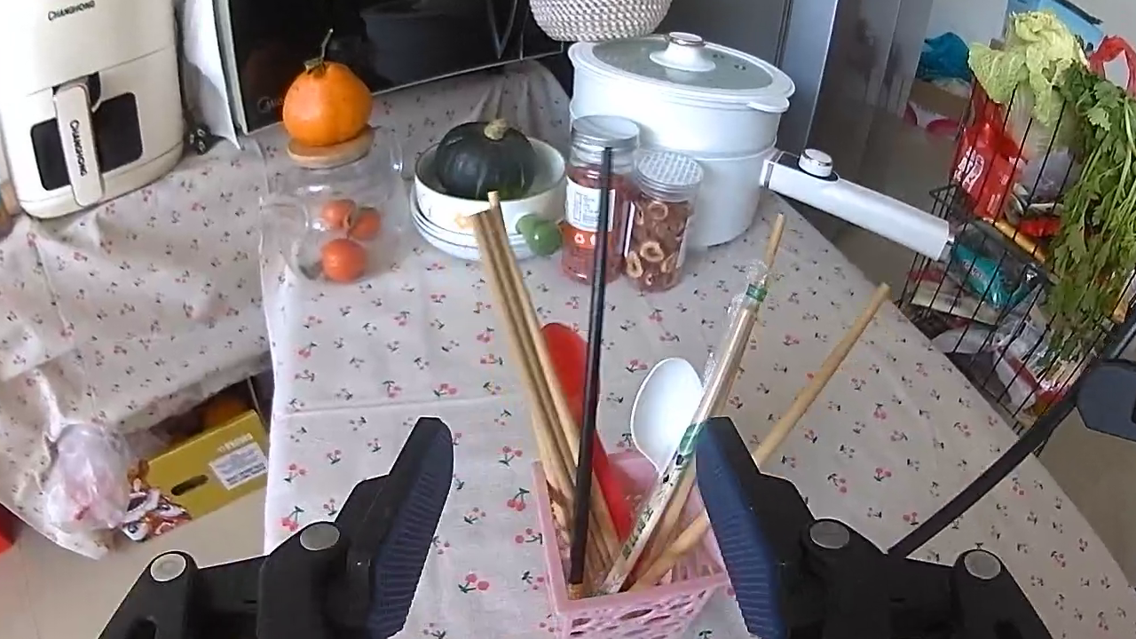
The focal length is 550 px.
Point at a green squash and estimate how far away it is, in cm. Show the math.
Location: (477, 157)
Opposite edges: (433, 158), (540, 160)
Apparent size = √((540 - 433)² + (160 - 158)²) = 107 px
True size ≈ 10.3 cm
Distance from the camera = focal length · true size / apparent size = 550 · 10.3 / 107 = 52.9 cm
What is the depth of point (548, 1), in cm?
53.0
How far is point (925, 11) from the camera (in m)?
1.036
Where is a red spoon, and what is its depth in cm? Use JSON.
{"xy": [616, 502], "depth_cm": 23.8}
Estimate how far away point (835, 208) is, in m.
0.501
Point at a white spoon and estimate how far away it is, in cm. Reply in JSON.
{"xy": [670, 394], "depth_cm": 23.3}
